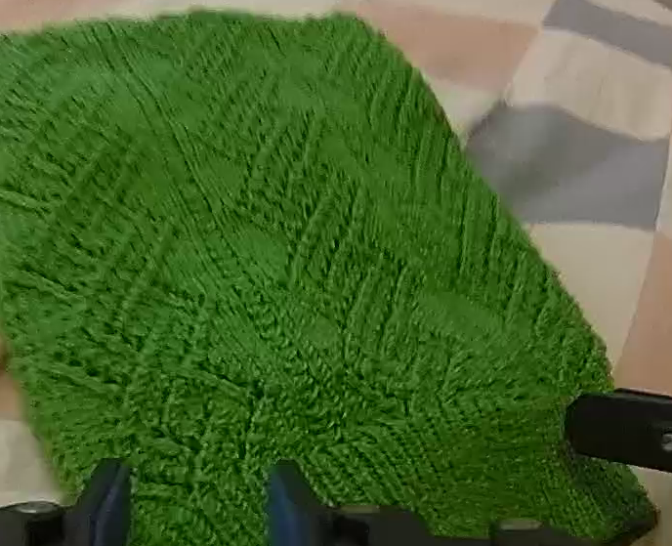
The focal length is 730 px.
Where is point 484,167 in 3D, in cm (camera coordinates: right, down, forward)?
(7.8, -5.4, 36.9)

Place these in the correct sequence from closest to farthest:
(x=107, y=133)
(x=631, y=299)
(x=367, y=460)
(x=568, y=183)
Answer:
(x=367, y=460) → (x=107, y=133) → (x=631, y=299) → (x=568, y=183)

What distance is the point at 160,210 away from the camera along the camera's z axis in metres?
0.23

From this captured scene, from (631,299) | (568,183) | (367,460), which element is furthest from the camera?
(568,183)

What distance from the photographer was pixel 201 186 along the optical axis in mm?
246

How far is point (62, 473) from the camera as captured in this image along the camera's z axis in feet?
0.58

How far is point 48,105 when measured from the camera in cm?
24.8

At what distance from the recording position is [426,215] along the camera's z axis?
0.895 feet

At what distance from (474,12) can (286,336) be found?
408mm

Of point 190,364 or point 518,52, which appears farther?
point 518,52

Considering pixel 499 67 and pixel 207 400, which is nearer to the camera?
pixel 207 400

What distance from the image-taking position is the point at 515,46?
0.50m

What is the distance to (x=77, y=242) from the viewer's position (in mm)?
215

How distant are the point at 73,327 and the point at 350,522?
0.412 ft

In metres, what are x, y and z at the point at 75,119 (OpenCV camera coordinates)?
(-0.093, -0.056, 0.246)

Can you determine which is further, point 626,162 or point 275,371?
point 626,162

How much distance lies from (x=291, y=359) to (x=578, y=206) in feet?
0.73

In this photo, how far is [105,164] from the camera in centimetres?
23.7

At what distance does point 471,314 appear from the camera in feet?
0.81

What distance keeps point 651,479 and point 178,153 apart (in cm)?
21.4

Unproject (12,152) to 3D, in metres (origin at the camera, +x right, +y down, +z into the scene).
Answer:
(-0.113, -0.044, 0.236)

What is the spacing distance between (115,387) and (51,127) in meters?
0.11

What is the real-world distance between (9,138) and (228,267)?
98mm
